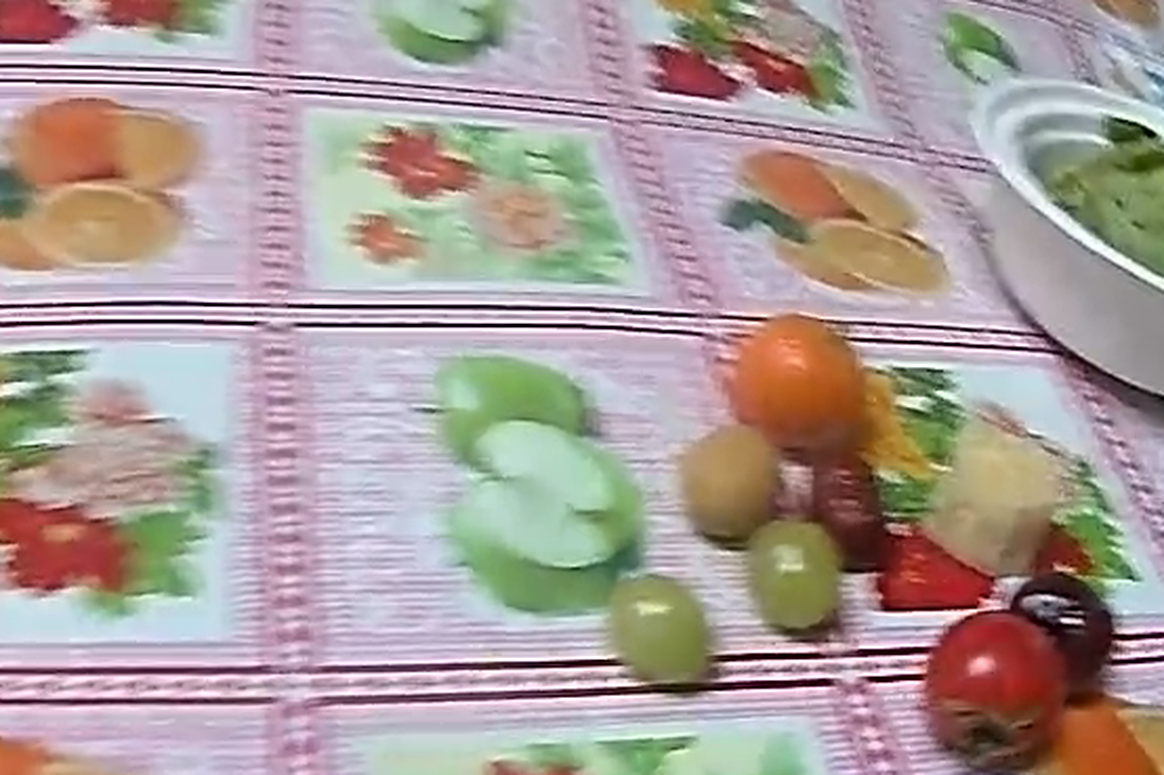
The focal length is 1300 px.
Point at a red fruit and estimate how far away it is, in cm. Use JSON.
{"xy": [999, 671], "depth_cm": 26.8}
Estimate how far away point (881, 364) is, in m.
0.374
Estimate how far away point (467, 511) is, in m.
0.307
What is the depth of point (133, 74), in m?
0.399
